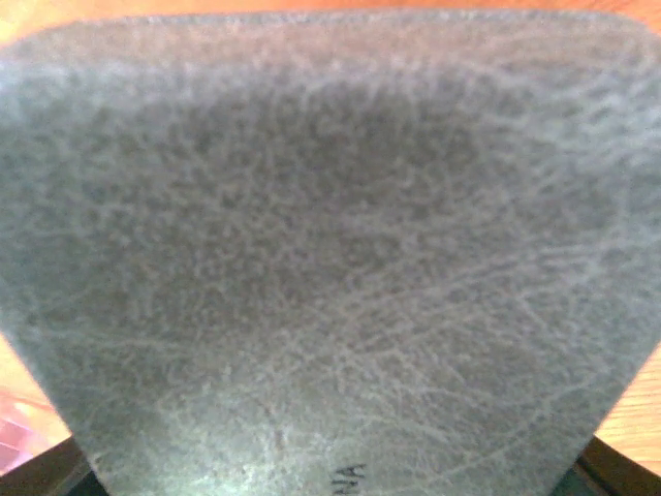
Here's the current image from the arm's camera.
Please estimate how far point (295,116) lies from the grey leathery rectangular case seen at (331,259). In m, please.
Roughly 0.015 meters.
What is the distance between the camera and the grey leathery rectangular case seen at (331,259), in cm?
Roughly 4.4 centimeters.
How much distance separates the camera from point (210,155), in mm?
Roughly 41 millimeters.
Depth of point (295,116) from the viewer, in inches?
Roughly 1.5 inches.
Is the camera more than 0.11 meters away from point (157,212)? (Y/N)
N.
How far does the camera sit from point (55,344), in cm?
Roughly 5.0 centimeters.
